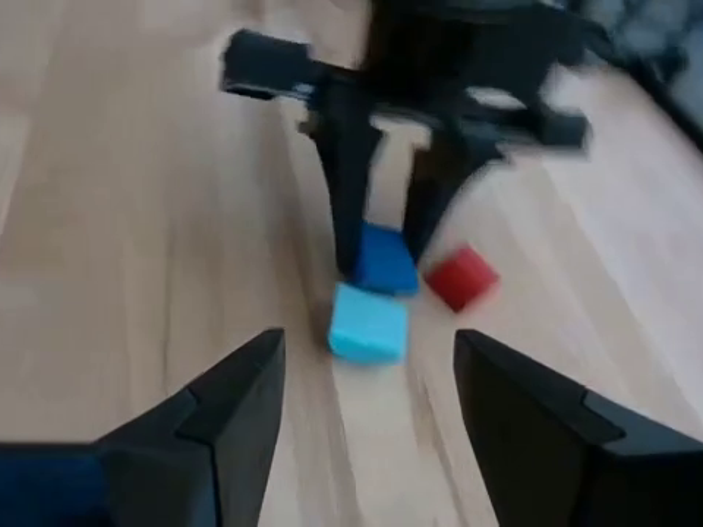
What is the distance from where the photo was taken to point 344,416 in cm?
20.7

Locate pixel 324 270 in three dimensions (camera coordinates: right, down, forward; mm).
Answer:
(-15, 3, 253)

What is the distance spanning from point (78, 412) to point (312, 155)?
0.661 ft

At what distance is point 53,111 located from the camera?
24.4cm

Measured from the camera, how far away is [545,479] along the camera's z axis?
0.071 metres

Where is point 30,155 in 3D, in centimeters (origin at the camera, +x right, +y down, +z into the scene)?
(-15.7, -5.2, 22.2)

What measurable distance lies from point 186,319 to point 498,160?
0.544ft

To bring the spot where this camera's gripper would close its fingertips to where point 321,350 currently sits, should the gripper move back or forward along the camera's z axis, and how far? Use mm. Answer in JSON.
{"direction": "forward", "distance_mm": 113}

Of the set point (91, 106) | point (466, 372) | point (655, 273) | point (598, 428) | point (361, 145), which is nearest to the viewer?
point (598, 428)

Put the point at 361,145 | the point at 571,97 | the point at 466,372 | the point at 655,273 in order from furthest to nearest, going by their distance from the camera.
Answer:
the point at 571,97, the point at 655,273, the point at 361,145, the point at 466,372

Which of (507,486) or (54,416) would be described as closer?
(507,486)

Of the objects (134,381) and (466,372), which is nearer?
(466,372)

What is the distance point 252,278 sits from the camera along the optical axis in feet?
0.758

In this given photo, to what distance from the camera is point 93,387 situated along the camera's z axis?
172mm

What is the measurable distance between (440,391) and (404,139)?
0.200 metres

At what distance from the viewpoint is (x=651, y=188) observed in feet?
1.594

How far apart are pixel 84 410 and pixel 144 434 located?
13.1 centimetres

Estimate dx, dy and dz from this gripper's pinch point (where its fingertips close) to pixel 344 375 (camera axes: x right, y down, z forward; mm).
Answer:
(-7, 33, 110)

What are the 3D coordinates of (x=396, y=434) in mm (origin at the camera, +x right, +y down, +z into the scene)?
(20, 76, 212)

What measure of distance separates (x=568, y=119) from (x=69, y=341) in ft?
0.821

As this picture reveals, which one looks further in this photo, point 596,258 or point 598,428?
point 596,258

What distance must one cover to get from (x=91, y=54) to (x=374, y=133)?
19.5 cm

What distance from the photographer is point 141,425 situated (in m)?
0.063

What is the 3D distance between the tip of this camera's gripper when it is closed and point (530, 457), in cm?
4.3

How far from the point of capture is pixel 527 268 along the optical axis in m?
0.325

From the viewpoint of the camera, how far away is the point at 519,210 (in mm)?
364

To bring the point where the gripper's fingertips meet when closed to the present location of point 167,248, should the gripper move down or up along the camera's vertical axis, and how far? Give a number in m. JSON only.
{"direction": "up", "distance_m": 0.026}
